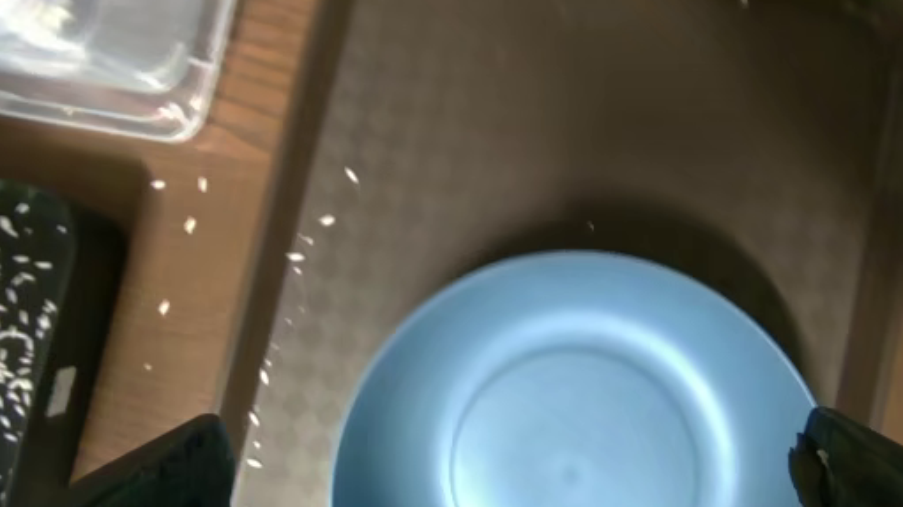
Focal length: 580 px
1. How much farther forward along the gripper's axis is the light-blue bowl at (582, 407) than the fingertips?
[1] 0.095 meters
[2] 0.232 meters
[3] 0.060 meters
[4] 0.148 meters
[4] 0.148 meters
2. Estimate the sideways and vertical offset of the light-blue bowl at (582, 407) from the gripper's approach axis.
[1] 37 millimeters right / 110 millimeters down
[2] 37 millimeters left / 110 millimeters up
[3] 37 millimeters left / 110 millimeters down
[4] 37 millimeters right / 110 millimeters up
[1] 37 millimeters right / 110 millimeters down
